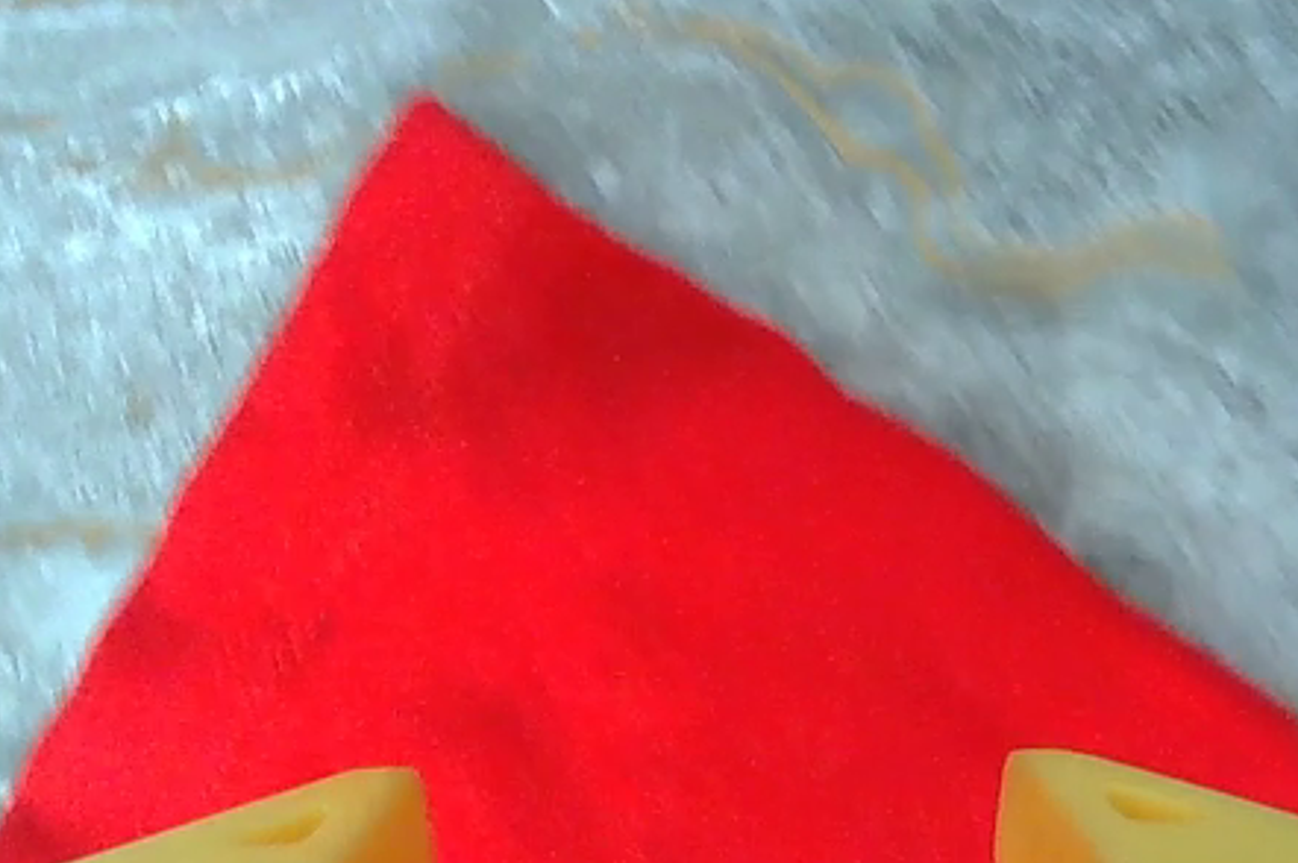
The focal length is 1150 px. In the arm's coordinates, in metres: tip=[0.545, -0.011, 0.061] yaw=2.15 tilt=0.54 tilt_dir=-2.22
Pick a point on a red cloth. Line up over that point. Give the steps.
Red cloth: at (535, 532)
Where the gripper would land: (777, 710)
Offset right in the picture ≈ -0.029 m
Offset up in the picture ≈ 0.020 m
Picture right, in the arm's axes = (cos(yaw), sin(yaw)) = (cos(2.15), sin(2.15)) = (-0.547, 0.837)
Picture up, in the arm's axes = (-sin(yaw), cos(yaw)) = (-0.837, -0.547)
Move = offset right × picture right + offset up × picture up = -0.029 × (-0.547, 0.837) + 0.020 × (-0.837, -0.547) = (-0.001, -0.035) m
Goal = tip + move = (0.545, -0.011) + (-0.001, -0.035) = (0.544, -0.046) m
Length of the move = √((-0.001)² + (-0.035)²) = 0.035 m
Already lined up (within 0.02 m)? 0.035 ≥ 0.02, so no
